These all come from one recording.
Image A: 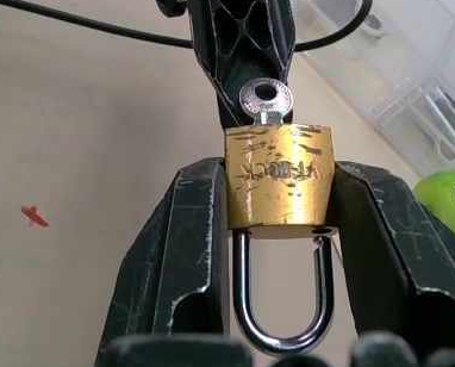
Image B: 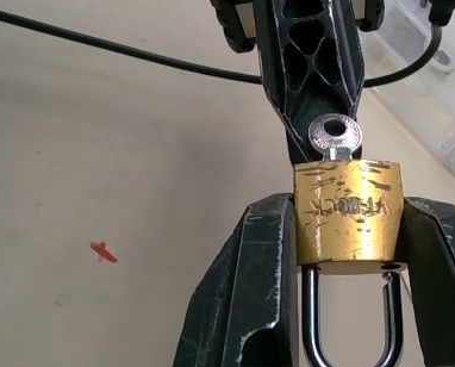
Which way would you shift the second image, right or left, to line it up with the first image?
Left.
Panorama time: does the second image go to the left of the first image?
Yes.
